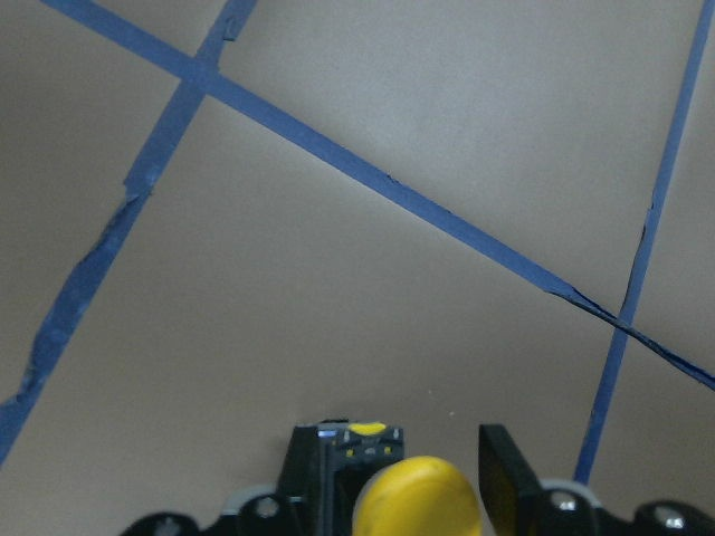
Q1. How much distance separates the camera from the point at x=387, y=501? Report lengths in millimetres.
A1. 136 millimetres, roughly.

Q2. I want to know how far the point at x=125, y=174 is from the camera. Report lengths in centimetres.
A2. About 19.0 centimetres from the camera.

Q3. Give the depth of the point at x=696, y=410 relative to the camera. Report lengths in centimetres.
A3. The camera is 29.4 centimetres from the point at x=696, y=410.

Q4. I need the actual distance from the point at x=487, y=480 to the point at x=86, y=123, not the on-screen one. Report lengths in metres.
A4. 0.179 metres or so.

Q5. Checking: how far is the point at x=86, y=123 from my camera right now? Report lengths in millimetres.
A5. The camera is 186 millimetres from the point at x=86, y=123.

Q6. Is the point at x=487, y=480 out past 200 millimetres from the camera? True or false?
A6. False.

